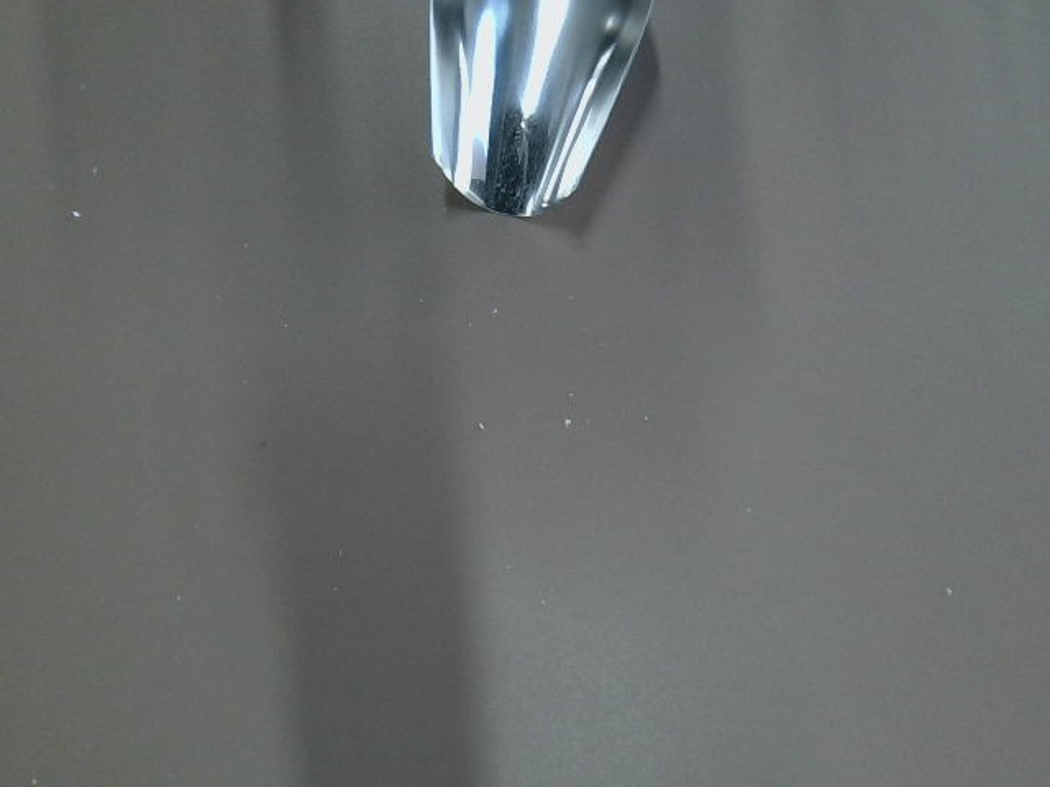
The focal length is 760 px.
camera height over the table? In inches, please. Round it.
14in
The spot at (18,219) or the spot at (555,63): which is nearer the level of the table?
the spot at (18,219)
